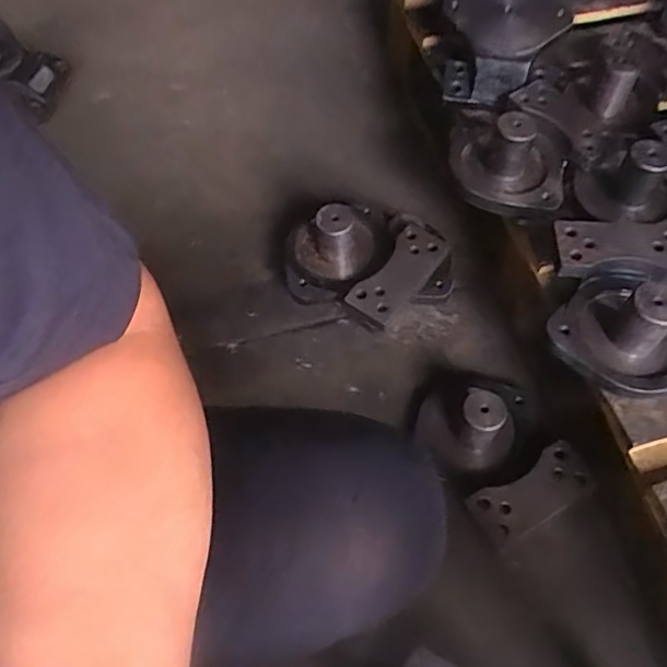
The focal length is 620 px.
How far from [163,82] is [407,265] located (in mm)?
656

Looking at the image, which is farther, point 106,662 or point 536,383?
point 536,383

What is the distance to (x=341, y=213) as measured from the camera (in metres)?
0.794

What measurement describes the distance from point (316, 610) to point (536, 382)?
58.0 cm

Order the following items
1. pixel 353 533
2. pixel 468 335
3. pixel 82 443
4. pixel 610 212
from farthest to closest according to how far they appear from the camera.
pixel 468 335, pixel 610 212, pixel 353 533, pixel 82 443

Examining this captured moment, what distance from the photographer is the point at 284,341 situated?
84.2 cm

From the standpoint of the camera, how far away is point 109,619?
0.630 feet

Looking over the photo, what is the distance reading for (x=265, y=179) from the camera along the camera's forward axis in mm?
974

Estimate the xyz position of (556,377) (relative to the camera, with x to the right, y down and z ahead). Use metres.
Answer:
(0.270, 0.054, 0.750)

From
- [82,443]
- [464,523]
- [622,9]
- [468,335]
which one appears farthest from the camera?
[622,9]

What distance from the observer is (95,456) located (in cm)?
21.5

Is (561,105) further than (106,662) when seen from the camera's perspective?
Yes

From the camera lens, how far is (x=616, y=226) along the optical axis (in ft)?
2.272

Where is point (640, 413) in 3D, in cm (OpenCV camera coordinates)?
(31.3, 8.2, 63.0)

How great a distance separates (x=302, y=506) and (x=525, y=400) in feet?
1.918

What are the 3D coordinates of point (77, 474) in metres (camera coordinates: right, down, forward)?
(-0.088, 0.048, 0.210)

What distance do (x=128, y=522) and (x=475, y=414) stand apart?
0.529 metres

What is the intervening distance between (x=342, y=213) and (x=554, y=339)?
31.2 cm

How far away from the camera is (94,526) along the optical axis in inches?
8.04

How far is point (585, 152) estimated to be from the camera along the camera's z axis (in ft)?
2.499

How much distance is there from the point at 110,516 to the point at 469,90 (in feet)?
2.872

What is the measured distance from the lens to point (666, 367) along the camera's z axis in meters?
0.624

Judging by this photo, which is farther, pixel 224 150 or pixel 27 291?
pixel 224 150
